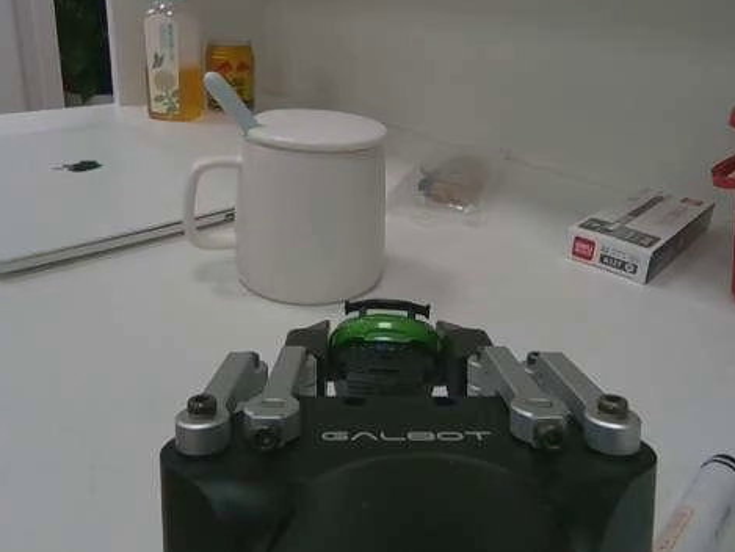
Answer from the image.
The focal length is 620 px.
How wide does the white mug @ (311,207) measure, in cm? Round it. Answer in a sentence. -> Side to side, the width of the white mug @ (311,207) is about 12 cm.
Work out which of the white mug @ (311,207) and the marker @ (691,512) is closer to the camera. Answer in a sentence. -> Out of the white mug @ (311,207) and the marker @ (691,512), closest to the camera is the marker.
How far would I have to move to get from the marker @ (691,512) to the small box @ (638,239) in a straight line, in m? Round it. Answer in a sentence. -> Measured in 3D, the distance from the marker @ (691,512) to the small box @ (638,239) is 0.23 m.
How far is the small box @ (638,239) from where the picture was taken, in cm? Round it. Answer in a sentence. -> Along the camera's viewing axis, the small box @ (638,239) is 41 cm out.
